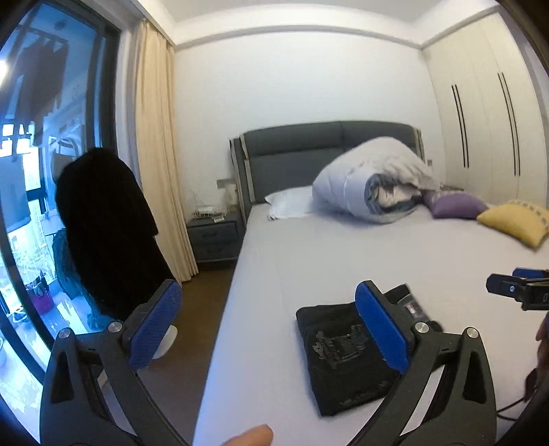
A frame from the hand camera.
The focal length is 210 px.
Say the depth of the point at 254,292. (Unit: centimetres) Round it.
66 cm
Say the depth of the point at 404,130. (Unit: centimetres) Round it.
170 cm
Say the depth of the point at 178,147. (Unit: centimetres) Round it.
180 cm
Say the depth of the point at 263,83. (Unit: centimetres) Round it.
168 cm
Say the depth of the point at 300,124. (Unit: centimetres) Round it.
176 cm
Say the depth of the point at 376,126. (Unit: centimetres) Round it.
170 cm
